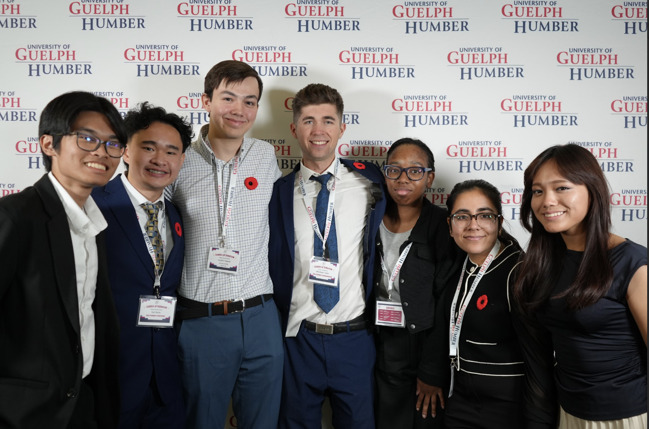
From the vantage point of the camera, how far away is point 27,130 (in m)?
3.04

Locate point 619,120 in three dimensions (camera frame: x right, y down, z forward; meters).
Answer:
(2.16, -0.69, 3.09)

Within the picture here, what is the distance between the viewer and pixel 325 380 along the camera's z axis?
2.41 metres

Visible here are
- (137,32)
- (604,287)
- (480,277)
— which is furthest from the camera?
(137,32)

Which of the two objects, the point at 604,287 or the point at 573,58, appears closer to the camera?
the point at 604,287

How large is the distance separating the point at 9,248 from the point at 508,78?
3114 mm

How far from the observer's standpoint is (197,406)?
227 cm

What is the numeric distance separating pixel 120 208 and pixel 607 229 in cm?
218

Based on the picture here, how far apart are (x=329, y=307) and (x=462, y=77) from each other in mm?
1932

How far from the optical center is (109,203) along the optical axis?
6.73ft

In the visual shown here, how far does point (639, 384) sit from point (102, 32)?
3708 millimetres

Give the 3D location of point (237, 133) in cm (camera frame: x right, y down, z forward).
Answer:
(-49, -45, 238)

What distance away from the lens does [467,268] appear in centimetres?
229

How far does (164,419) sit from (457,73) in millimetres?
2875

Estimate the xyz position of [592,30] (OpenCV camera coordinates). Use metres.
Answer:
(1.94, -1.33, 3.07)

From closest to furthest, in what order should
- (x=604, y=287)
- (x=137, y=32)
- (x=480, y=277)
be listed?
1. (x=604, y=287)
2. (x=480, y=277)
3. (x=137, y=32)

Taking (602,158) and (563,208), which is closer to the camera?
(563,208)

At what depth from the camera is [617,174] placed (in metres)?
3.12

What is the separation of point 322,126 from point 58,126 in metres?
1.37

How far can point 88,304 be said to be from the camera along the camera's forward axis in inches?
67.9

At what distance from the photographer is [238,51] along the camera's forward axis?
3021 mm

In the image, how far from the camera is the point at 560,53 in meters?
3.06

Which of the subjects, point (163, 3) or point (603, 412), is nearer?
point (603, 412)
